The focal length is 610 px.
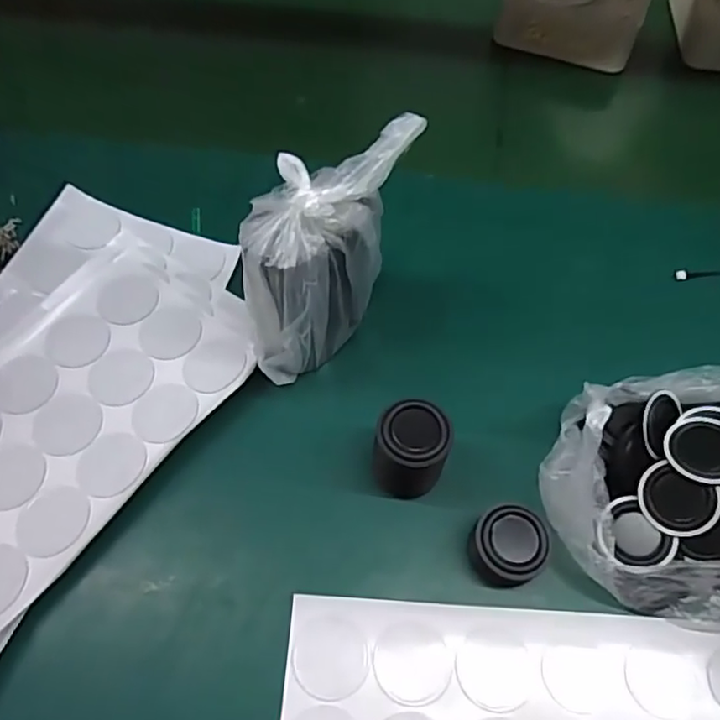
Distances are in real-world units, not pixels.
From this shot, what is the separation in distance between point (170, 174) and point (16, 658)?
1.138 ft

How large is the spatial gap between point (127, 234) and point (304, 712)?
32.7cm

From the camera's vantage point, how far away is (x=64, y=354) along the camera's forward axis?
1.273 ft

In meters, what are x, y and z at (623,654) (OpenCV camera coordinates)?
(0.134, 0.151, 0.313)

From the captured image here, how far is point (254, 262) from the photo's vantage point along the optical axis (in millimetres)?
308

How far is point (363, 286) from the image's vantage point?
0.365m

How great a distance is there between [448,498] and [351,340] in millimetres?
121

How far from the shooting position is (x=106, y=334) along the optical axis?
39.6 centimetres

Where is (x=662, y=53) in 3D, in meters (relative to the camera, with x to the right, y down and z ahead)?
(0.289, -0.293, 0.585)

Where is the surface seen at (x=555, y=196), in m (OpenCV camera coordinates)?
(0.148, -0.124, 0.465)

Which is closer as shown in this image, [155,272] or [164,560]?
[164,560]

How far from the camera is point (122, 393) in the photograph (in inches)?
14.84

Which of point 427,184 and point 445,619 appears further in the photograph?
point 427,184

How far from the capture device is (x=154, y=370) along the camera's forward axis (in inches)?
15.10

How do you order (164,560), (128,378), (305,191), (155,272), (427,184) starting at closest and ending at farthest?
(305,191) < (164,560) < (128,378) < (155,272) < (427,184)

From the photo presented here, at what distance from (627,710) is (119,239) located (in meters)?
0.417

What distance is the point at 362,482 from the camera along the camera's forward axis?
0.356m

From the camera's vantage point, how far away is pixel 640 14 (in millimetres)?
530

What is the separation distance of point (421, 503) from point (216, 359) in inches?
6.08

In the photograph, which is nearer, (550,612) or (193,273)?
(550,612)

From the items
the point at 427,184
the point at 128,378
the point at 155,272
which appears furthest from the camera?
the point at 427,184

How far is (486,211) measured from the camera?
46.3 cm

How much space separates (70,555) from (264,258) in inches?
7.46
